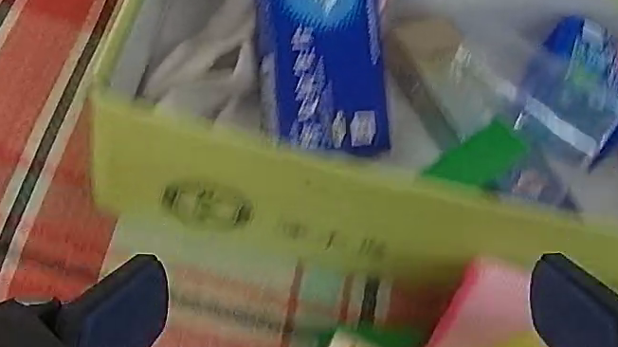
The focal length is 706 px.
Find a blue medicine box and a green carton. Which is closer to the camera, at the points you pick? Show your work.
Blue medicine box: at (321, 40), depth ≈ 30.4 cm
Green carton: at (477, 158), depth ≈ 27.6 cm
Compare the depths: 27.6 < 30.4
Answer: green carton
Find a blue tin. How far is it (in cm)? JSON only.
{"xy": [586, 87], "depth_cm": 33.1}
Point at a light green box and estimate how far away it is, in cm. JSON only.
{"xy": [263, 201], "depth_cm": 24.9}
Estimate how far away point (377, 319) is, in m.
0.287
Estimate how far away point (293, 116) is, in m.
0.294
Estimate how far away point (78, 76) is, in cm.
30.7
